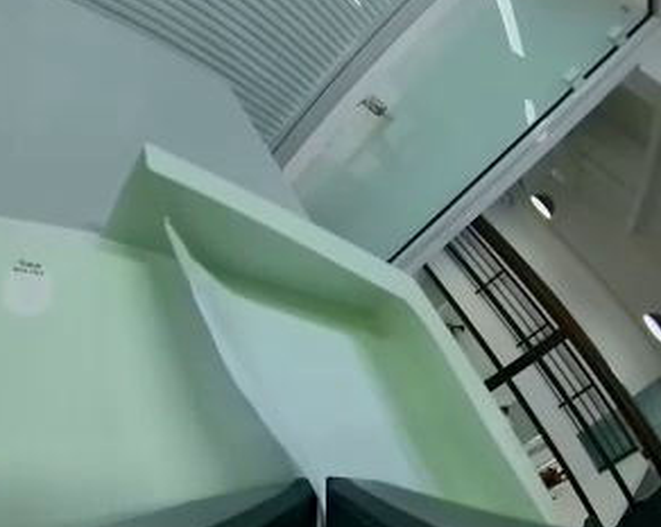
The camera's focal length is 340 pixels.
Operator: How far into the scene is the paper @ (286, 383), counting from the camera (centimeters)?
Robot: Estimated at 17.9 cm.
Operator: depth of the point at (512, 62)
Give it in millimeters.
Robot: It's roughly 1406 mm from the lens.
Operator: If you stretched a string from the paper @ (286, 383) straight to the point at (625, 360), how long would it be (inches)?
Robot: roughly 241.3 in
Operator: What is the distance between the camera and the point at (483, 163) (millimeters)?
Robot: I'd estimate 1527 mm.
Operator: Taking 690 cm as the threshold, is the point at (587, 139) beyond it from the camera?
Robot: no
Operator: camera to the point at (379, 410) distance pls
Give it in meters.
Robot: Maybe 0.213 m.
